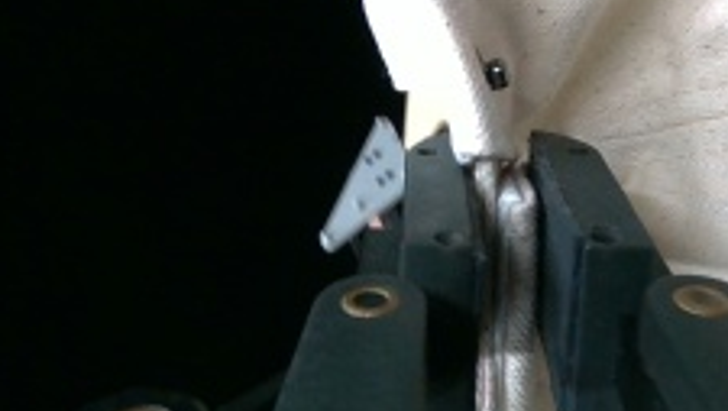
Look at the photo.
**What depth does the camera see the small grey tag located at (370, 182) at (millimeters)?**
451 mm

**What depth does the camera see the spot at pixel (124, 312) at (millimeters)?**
1319 mm

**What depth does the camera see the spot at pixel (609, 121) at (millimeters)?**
162 mm

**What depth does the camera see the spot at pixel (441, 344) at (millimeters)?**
84 mm

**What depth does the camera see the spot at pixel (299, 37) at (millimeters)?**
1285 mm

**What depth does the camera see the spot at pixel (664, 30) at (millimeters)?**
154 mm

